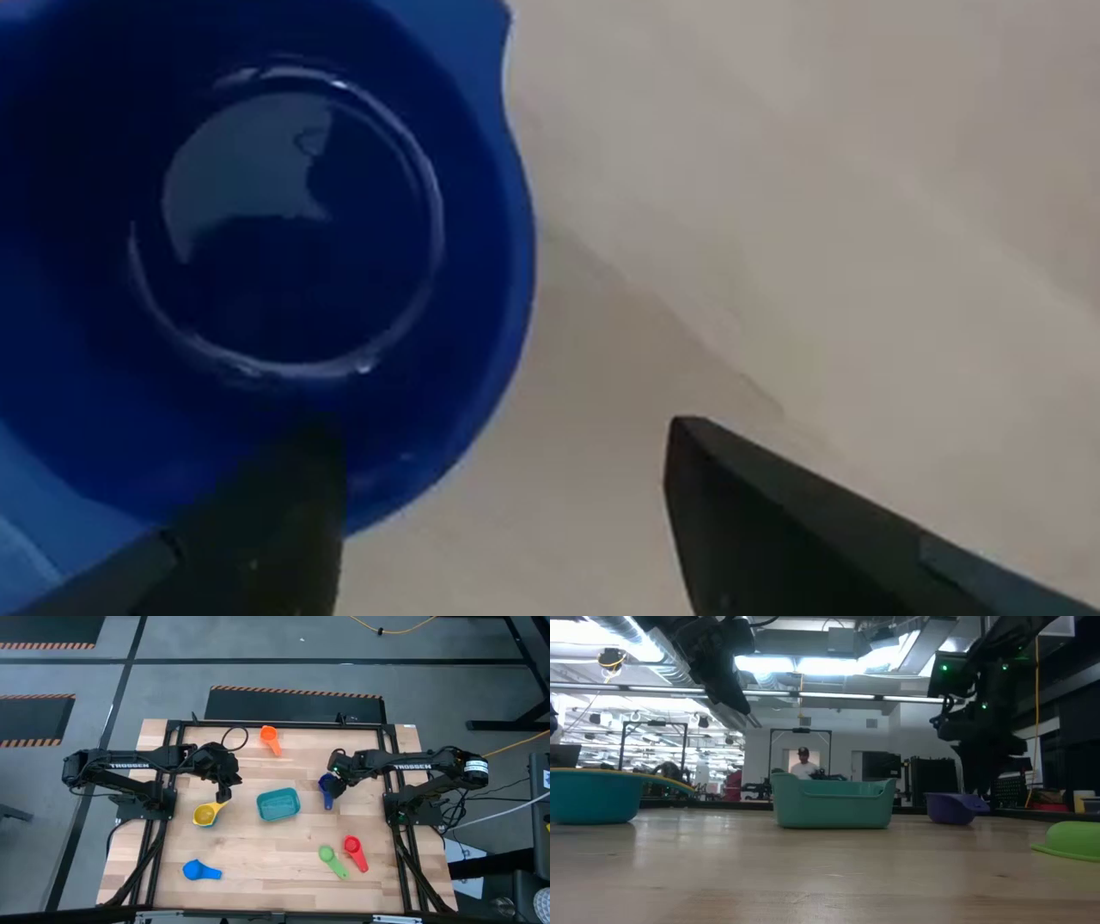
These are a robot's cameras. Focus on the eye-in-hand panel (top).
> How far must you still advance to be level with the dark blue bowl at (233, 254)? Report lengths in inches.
1.9 inches
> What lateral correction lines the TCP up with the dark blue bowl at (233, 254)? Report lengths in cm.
Left by 4.5 centimetres
